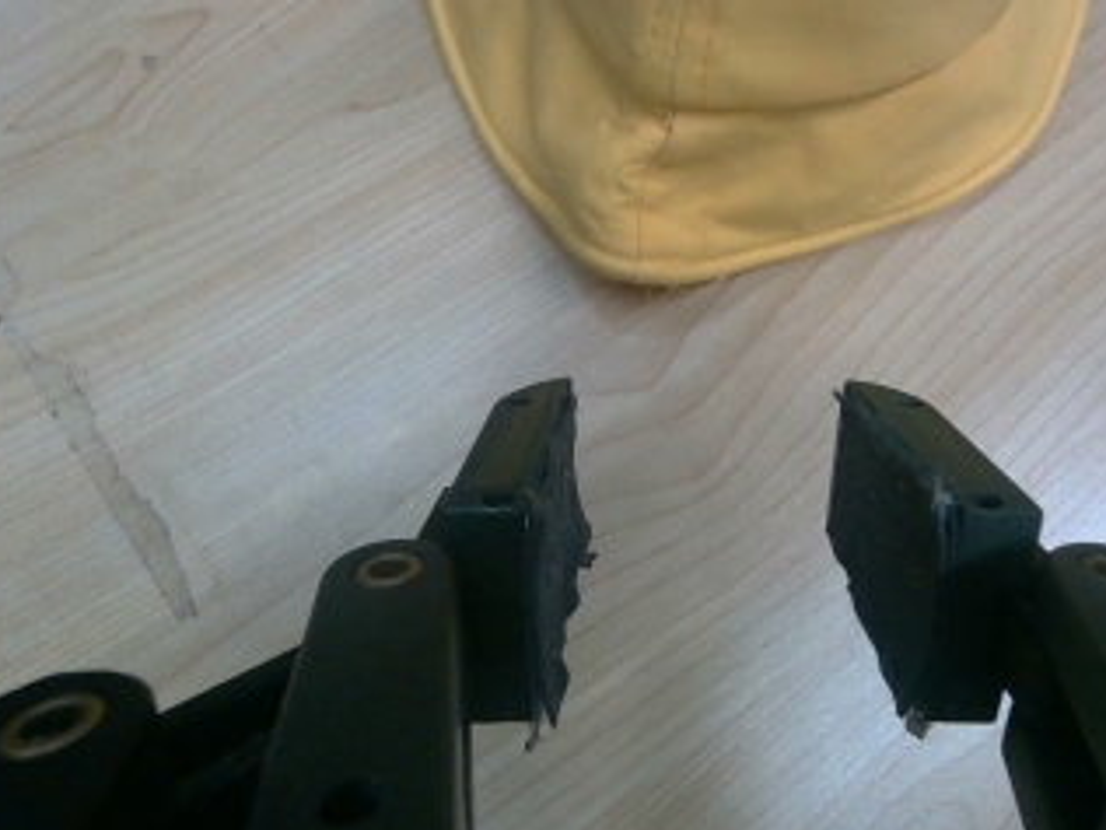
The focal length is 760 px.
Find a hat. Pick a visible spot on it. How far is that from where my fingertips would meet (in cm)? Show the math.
Where the fingertips would meet: at (702, 471), depth ≈ 11.4 cm
Hat: at (722, 131), depth ≈ 15.9 cm
Ahead = object depth - fingertip depth = 15.9 - 11.4 = 4.5 cm
Right of the fingertips ≈ 0.8 cm
Down from the fingertips ≈ -6.8 cm
Total distance = sqrt(ahead^2 + right^2 + down^2) = sqrt(4.5^2 + 0.8^2 + (-6.8)^2) = 8.2 cm
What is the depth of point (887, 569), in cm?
8.8
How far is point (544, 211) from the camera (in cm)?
18.5
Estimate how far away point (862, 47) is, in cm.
14.5
